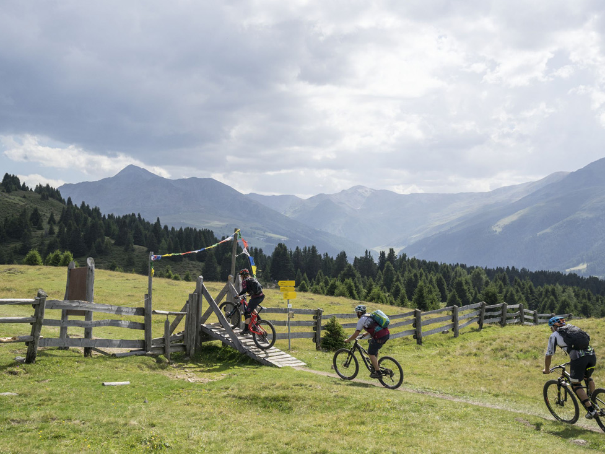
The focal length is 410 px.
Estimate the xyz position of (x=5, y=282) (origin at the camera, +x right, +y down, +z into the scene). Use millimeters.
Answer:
(-28890, 5478, 39051)

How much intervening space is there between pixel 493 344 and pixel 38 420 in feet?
66.0

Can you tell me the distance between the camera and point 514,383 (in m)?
15.1

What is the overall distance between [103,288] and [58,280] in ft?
20.3

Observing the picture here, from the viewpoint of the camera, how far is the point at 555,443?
8.63 m

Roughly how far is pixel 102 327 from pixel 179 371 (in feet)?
40.7

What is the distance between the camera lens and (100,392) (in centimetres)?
1023

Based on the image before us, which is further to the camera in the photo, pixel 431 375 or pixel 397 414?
pixel 431 375

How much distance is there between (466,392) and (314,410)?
6394mm

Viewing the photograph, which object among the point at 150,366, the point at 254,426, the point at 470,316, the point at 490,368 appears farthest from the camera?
the point at 470,316

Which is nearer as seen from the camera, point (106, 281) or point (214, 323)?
point (214, 323)

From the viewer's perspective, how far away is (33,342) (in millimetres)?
11946

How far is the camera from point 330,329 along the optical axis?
20.5 meters

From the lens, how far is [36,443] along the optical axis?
6771 millimetres

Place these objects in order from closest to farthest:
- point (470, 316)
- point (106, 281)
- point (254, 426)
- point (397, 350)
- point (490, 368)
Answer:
point (254, 426) → point (490, 368) → point (397, 350) → point (470, 316) → point (106, 281)

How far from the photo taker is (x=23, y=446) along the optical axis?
21.6ft

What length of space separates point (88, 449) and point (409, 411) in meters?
7.05

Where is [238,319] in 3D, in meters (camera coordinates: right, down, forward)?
(-2.77, 4.03, 17.63)

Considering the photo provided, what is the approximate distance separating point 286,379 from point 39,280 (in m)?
40.1

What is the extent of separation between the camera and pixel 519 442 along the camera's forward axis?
8.43 meters

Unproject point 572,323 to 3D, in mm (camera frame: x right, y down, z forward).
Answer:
(16892, 6053, 26335)

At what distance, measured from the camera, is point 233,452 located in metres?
7.08

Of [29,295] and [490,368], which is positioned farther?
[29,295]
